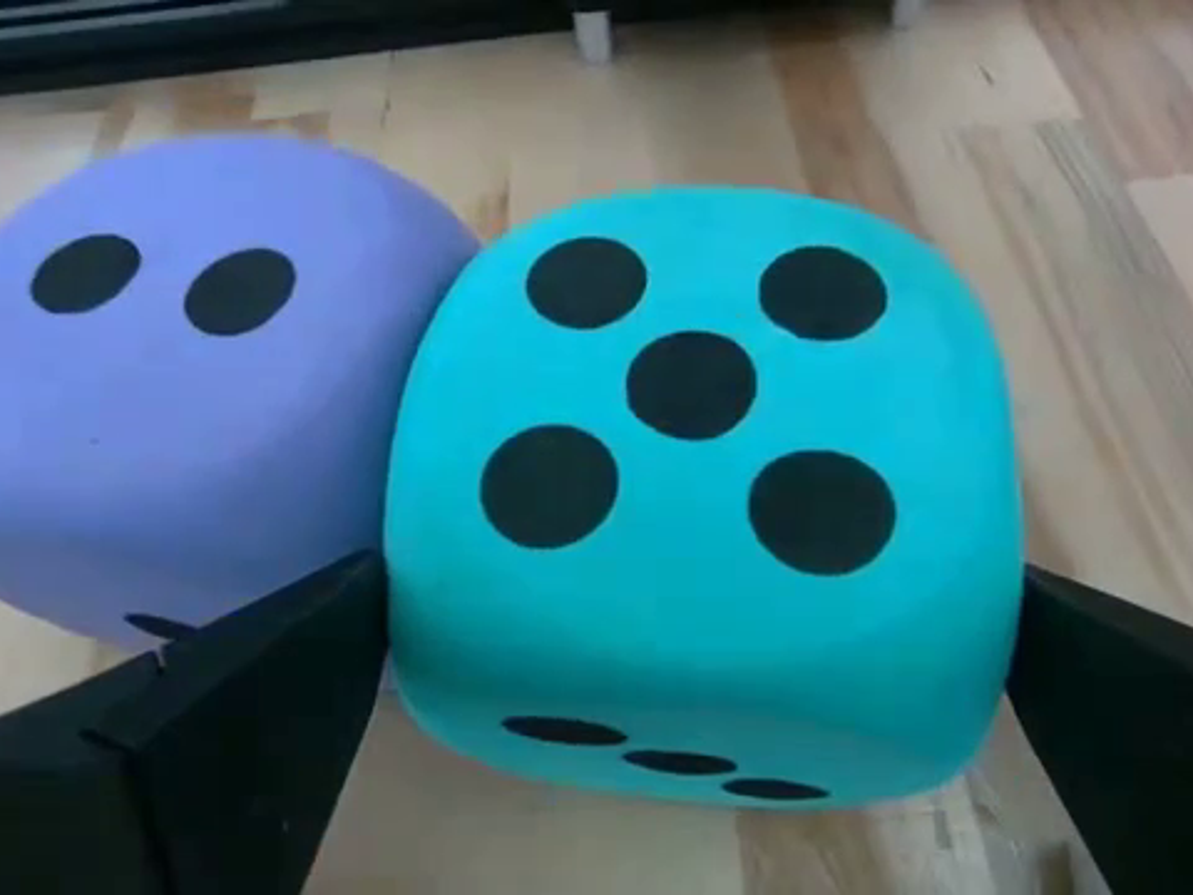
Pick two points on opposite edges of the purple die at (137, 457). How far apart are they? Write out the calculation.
Real size ≈ 8.8 cm
Opposite edges: (80, 631), (244, 138)
Size in the image = sqrt((244 - 80)^2 + (631 - 138)^2) = 520 px
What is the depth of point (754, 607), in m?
0.090
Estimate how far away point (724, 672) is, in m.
0.089
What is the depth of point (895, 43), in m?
0.270
